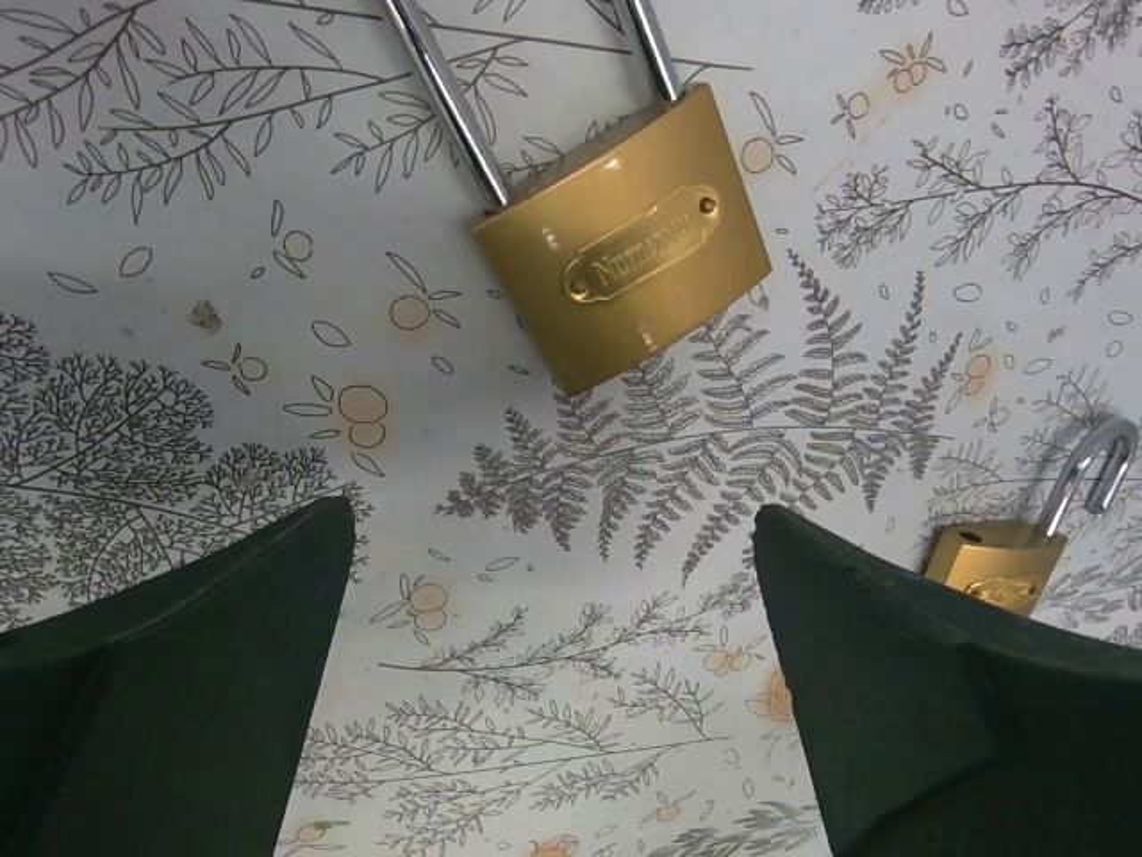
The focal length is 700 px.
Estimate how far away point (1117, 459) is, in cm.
25.1
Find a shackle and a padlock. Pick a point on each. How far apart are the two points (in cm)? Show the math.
Shackle: at (414, 40), depth ≈ 13.0 cm
Padlock: at (632, 240), depth ≈ 14.5 cm
Offset across the image ≈ 5.4 cm
Depth offset = 14.5 − 13.0 = 1.5 cm
Distance = √(offset across the image² + depth offset²) = √(5.4² + 1.5²) = 5.6 cm
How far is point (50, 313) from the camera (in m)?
0.134
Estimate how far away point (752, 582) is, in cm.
22.5
